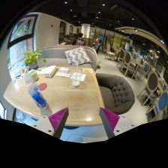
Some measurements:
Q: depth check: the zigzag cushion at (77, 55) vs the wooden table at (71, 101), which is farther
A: the zigzag cushion
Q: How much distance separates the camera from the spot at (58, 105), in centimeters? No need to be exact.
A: 37 cm
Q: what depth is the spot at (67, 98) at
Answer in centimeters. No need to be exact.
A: 42 cm
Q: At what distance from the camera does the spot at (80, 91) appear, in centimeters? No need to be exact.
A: 49 cm
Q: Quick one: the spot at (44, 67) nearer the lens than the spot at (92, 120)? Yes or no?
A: no
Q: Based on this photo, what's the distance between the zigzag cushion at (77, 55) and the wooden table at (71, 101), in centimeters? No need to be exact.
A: 113 cm
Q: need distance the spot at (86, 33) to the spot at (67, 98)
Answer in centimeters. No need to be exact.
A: 547 cm
